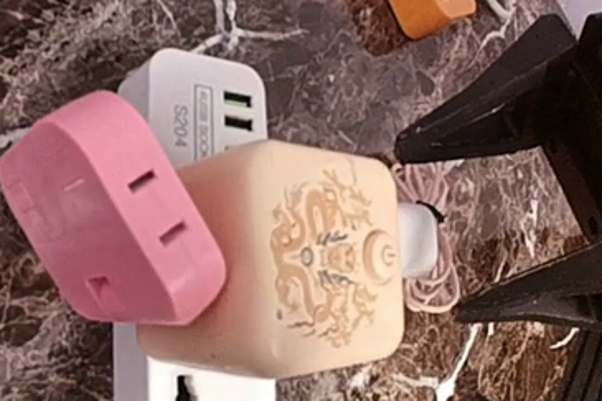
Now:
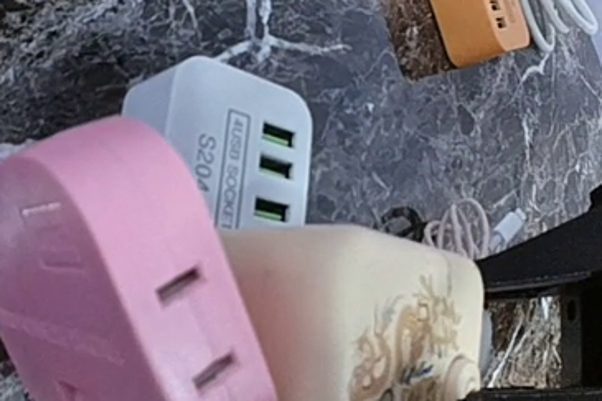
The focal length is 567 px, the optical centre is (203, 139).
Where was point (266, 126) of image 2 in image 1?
[226, 93]
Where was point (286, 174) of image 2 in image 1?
[248, 127]
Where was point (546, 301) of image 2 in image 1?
[530, 240]
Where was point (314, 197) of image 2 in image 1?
hidden
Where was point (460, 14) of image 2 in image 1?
out of view
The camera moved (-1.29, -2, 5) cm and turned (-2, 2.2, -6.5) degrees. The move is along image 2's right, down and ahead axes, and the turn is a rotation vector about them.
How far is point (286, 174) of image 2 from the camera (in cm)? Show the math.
In image 1: (248, 127)
Lens distortion: small
Without the rotation = (248, 127) rotated by (2, -2.2, 6.5) degrees = (228, 111)
Parallax in y = 111 − 174 = -63 px
Pixels from centre = 111 − 139 = -28 px
Depth = (focal length × move down − pixels from centre × move ahead) / parallax = (567 × (-2) − (-28) × 5) / (-63) = (-1134 − (-140)) / (-63) = -994 / (-63) = 15.8 cm
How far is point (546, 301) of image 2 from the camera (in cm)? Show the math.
In image 1: (530, 240)
Lens distortion: too large to triangulate
Depth by eye ≈ 30.3 cm
